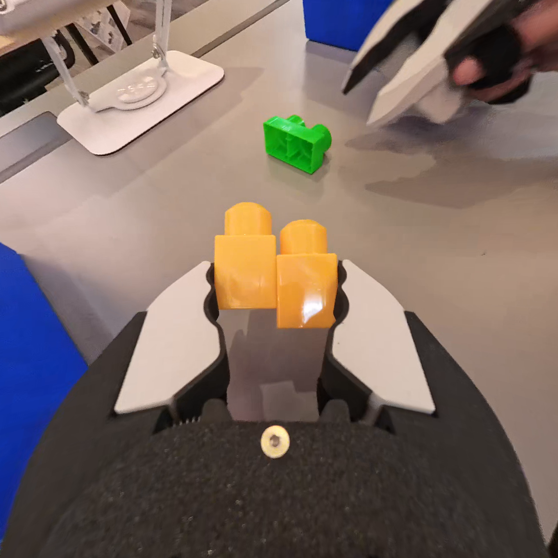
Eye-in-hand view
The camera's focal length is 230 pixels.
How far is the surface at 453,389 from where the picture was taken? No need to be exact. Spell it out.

six centimetres

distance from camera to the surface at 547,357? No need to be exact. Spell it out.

fifteen centimetres

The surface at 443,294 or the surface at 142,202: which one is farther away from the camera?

the surface at 142,202

